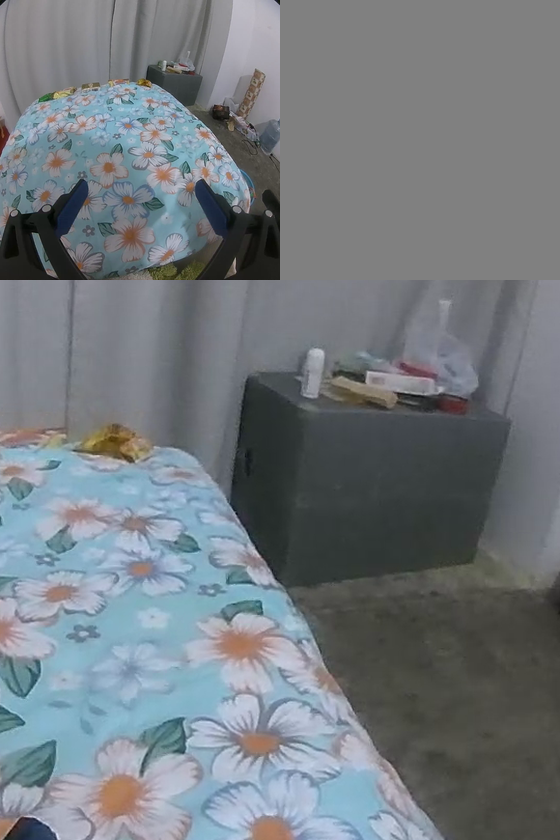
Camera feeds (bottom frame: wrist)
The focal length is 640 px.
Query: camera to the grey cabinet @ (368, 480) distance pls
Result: approx. 130.8cm
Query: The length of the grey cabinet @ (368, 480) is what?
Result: approx. 62.5cm
